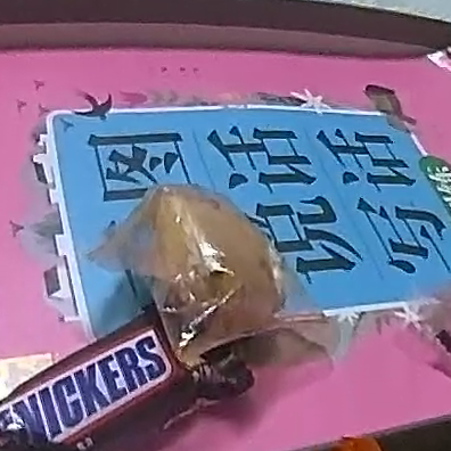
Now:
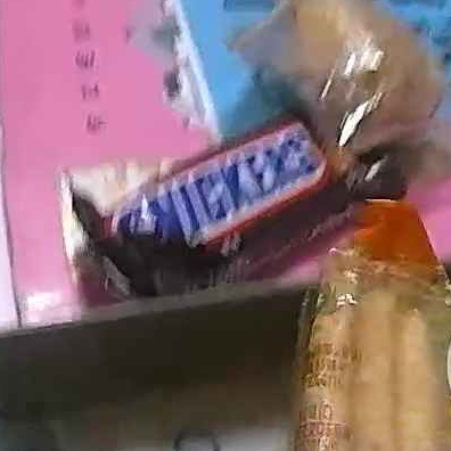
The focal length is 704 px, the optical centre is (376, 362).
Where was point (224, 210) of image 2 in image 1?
[81, 412]
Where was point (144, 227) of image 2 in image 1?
[12, 428]
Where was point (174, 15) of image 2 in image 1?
[57, 210]
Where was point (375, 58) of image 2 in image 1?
[216, 262]
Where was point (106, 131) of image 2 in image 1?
out of view
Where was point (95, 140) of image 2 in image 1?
out of view
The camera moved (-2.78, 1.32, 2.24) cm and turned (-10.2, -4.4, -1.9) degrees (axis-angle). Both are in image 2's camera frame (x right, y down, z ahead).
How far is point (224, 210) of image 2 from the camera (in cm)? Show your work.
In image 1: (81, 412)
Lens distortion: too large to triangulate
Depth by eye ≈ 14.4 cm
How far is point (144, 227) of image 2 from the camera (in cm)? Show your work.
In image 1: (12, 428)
Lens distortion: too large to triangulate
Depth by eye ≈ 13.5 cm
